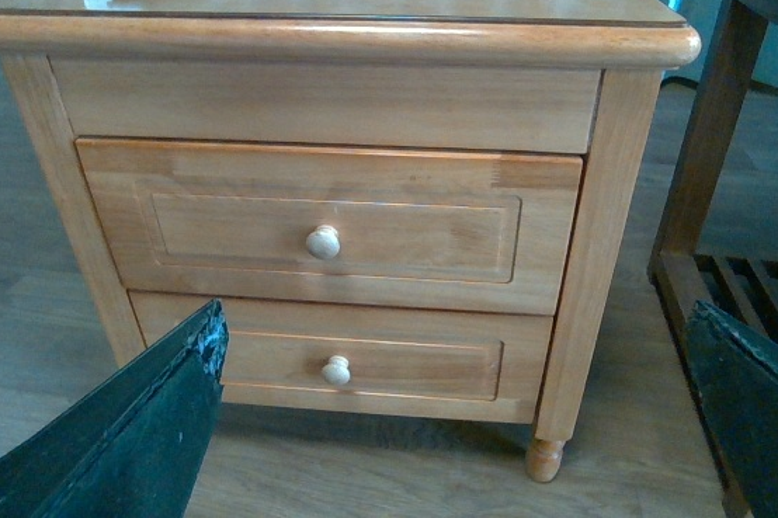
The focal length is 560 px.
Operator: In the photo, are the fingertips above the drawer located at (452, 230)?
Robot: No
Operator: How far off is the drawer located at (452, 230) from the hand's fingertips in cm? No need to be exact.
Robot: 33cm
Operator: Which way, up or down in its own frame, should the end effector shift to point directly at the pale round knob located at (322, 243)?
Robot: Down
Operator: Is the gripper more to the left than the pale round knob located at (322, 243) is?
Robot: No
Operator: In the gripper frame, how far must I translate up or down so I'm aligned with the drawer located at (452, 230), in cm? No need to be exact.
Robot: 17cm down
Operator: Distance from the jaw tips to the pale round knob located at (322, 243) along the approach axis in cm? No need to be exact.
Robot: 27cm
